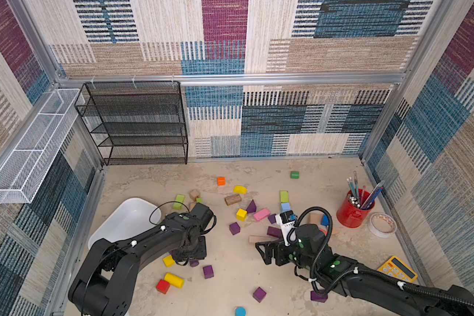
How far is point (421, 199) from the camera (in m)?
0.934
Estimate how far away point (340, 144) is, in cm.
122.9
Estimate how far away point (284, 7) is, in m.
0.801
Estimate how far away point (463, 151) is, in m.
0.759
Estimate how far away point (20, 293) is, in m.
0.776
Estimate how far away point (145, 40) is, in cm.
86.5
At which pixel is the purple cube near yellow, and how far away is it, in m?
(208, 272), 0.892 m
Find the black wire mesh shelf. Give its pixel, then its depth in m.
(128, 120), 1.108 m
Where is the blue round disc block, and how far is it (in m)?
(240, 312), 0.822 m
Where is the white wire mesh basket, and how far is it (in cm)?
(18, 179), 71.7 cm
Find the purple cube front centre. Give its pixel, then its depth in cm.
(258, 294), 84.6 cm
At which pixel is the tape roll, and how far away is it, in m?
(381, 225), 1.017 m
